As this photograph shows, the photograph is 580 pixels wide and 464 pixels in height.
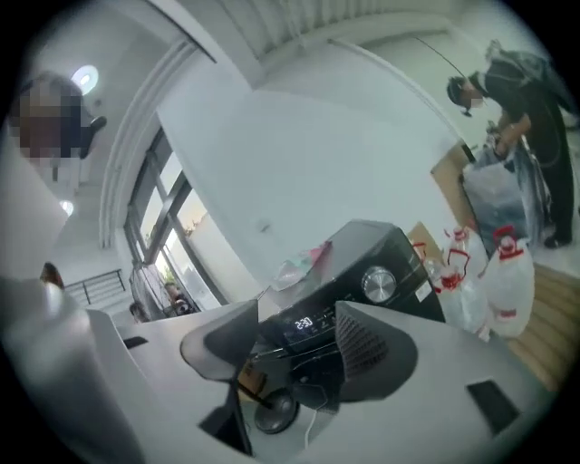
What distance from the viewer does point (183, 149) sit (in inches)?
53.53

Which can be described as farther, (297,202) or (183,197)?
(183,197)

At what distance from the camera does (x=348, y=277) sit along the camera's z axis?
275 mm

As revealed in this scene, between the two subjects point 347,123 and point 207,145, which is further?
point 207,145

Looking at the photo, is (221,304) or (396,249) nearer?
(396,249)

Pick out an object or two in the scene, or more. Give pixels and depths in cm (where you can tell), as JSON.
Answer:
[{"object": "lit display", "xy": [304, 322]}, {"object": "dial", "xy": [380, 283], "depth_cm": 24.9}]

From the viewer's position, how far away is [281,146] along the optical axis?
3.523 feet

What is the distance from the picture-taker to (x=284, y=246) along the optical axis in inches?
45.98

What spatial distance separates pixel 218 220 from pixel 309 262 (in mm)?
1169

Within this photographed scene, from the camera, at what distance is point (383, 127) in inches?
33.88

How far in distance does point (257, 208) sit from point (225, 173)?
528 millimetres

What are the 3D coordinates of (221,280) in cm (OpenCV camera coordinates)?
(-104.4, 69.5, 186.1)

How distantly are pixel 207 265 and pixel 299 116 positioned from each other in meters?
2.244

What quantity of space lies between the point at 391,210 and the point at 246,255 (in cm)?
131.0

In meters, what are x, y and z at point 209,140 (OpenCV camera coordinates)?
(-0.925, -1.047, 1.245)

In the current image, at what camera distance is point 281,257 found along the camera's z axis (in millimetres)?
1188

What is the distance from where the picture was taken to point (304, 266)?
44.9 centimetres

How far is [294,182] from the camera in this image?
1.084 meters
